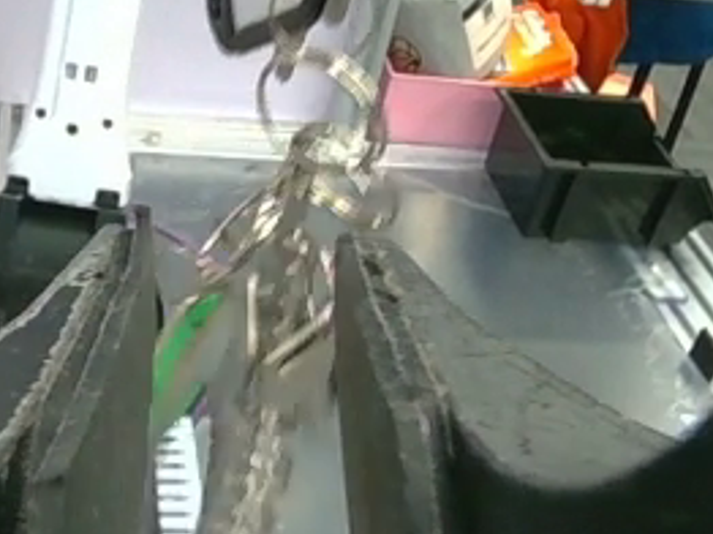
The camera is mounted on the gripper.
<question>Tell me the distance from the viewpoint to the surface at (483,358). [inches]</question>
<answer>3.9 inches</answer>
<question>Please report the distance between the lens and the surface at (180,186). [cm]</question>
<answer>82.6 centimetres</answer>
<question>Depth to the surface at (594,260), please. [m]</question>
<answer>0.880 metres</answer>
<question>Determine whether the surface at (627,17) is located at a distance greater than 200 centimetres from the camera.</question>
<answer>No</answer>
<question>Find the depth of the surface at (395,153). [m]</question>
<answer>0.934 metres</answer>
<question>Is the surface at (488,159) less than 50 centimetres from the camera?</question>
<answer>No</answer>
